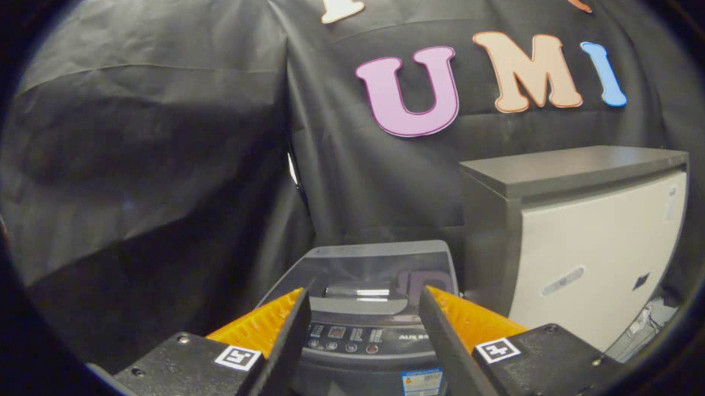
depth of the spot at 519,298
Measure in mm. I'd say 191 millimetres.
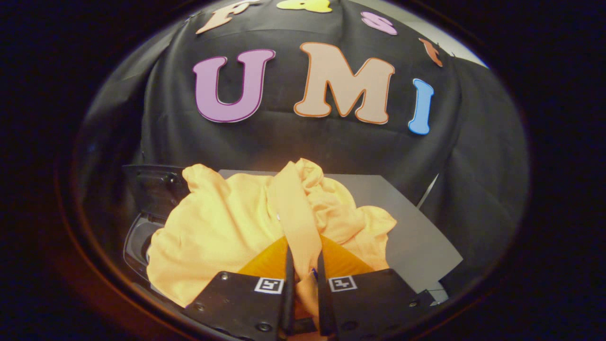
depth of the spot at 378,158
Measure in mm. I'd say 536 millimetres.
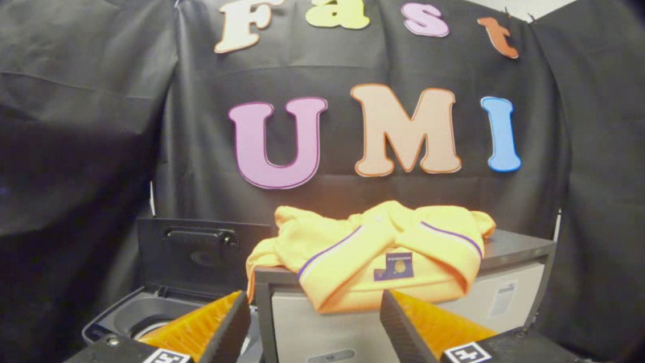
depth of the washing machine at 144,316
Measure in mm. I'd say 437 millimetres.
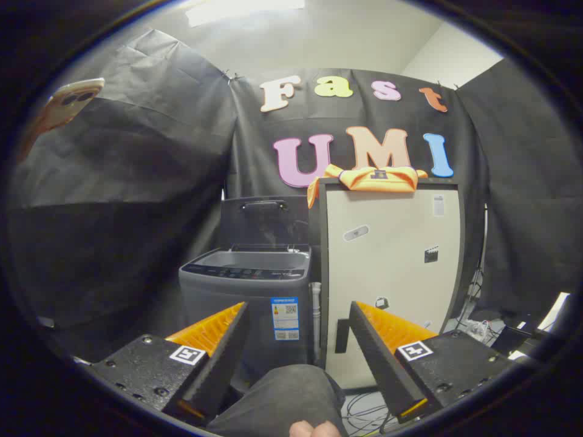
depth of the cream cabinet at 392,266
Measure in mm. I'd say 383 millimetres.
